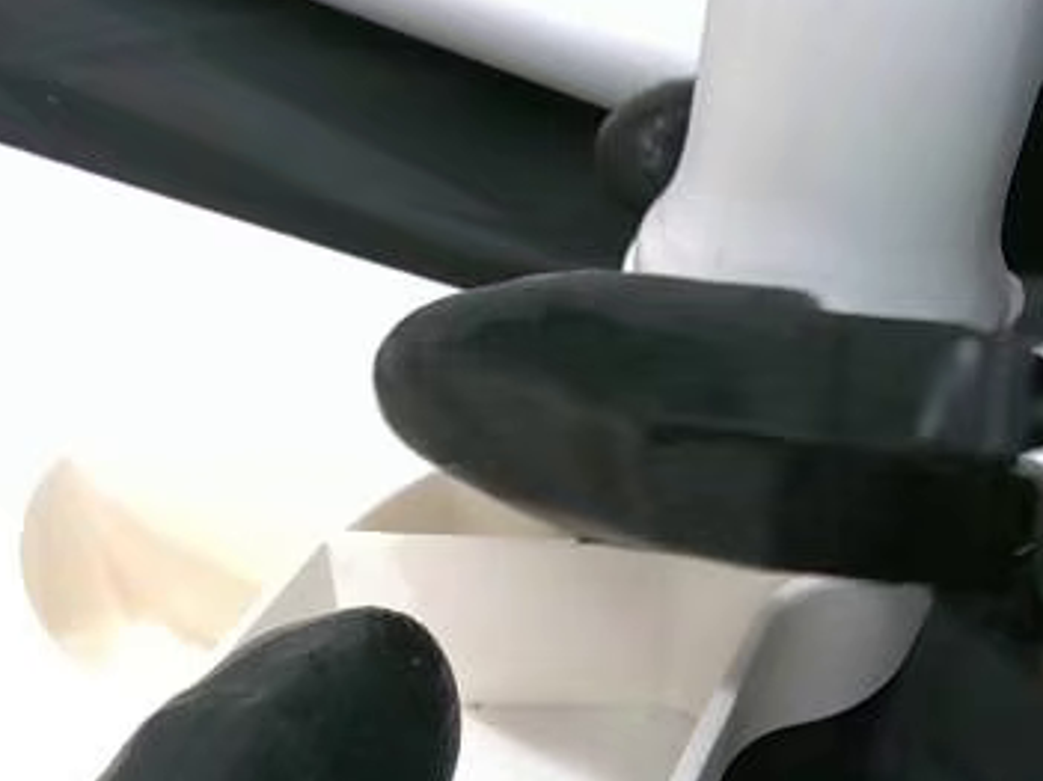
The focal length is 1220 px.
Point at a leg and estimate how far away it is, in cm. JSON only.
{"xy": [869, 75], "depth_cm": 12.3}
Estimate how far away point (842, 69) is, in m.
0.123
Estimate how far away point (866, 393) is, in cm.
10.2
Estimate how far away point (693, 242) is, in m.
0.143
